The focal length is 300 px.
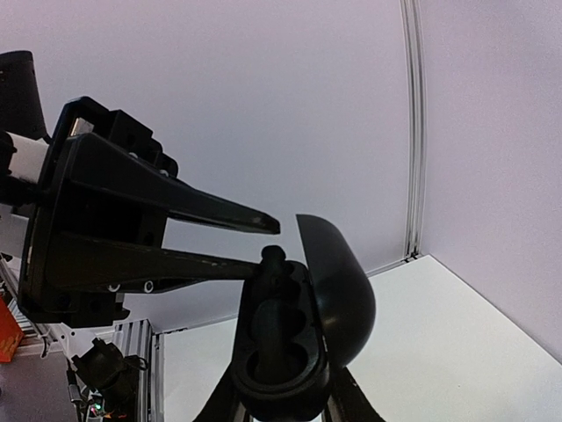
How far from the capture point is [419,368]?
0.44 meters

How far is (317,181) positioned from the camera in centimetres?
64.5

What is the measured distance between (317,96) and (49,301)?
575 millimetres

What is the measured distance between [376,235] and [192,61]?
59.0 cm

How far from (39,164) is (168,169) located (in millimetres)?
68

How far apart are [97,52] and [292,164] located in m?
0.45

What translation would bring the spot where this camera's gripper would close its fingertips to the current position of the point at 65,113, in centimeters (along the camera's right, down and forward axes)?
(-9.7, -9.5, 1.1)

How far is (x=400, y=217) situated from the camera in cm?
75.3

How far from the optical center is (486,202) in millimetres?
515

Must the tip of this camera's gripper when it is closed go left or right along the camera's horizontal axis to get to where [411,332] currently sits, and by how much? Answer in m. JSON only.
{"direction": "right", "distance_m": 0.254}

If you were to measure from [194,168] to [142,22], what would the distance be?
300mm

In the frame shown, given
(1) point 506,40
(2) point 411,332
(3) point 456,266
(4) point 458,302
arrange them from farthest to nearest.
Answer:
1. (3) point 456,266
2. (4) point 458,302
3. (2) point 411,332
4. (1) point 506,40

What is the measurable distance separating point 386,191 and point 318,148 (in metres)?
0.22

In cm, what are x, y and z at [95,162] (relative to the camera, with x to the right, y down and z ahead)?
(-6.4, -1.6, 8.8)

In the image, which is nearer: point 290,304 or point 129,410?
point 290,304

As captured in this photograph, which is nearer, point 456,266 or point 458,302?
point 458,302

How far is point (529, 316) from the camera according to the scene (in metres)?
0.43

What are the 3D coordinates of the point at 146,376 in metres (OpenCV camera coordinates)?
(-0.268, 0.327, 0.486)

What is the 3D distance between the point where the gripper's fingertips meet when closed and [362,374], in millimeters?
456

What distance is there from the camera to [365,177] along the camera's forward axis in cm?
67.6

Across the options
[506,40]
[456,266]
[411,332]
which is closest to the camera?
[506,40]

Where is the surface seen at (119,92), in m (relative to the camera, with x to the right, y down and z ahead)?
(-0.297, -0.214, 0.464)

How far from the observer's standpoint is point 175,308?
659 mm

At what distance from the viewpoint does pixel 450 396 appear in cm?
37.3

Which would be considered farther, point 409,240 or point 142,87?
point 409,240

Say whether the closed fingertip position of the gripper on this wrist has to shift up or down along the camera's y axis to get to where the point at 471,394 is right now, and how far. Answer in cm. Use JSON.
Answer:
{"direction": "down", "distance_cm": 25.3}

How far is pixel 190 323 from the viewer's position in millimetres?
690
